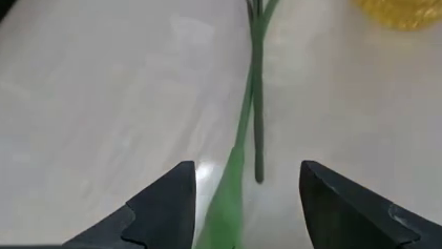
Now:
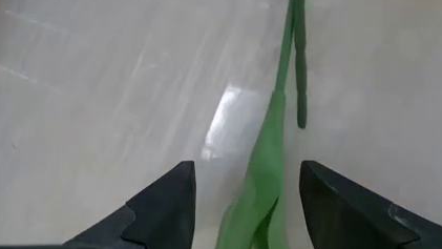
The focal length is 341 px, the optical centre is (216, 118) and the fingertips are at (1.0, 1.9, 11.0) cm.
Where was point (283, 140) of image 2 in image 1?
[242, 193]
